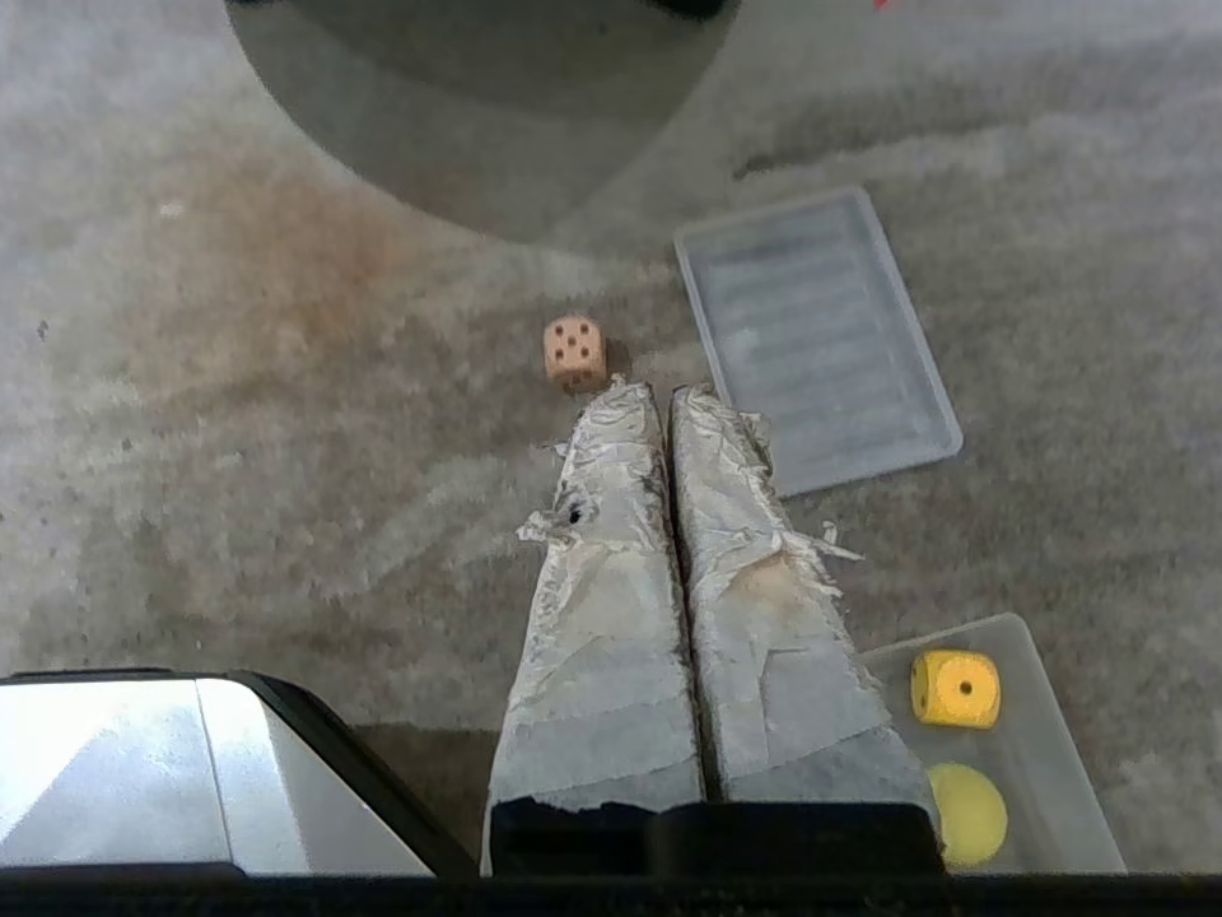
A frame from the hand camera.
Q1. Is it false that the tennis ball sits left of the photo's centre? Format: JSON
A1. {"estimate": "yes"}

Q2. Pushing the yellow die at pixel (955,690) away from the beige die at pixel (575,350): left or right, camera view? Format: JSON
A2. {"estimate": "right"}

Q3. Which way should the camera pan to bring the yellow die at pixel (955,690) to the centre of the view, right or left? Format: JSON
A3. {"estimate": "right"}

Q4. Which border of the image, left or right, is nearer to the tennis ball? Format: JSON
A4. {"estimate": "right"}

